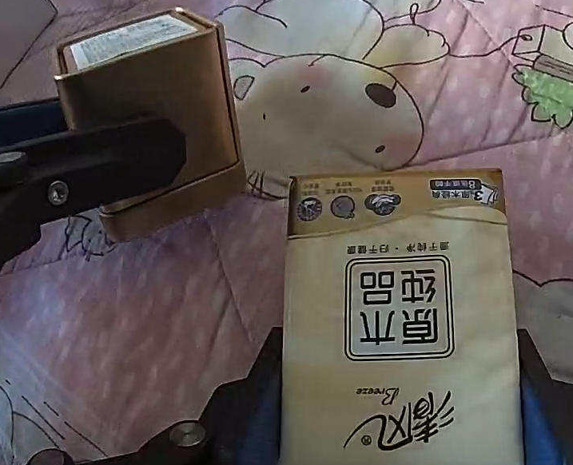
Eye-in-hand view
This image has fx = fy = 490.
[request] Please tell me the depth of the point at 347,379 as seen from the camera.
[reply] 0.099 meters
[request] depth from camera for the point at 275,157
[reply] 0.165 meters
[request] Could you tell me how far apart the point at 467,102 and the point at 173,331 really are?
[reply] 0.123 meters
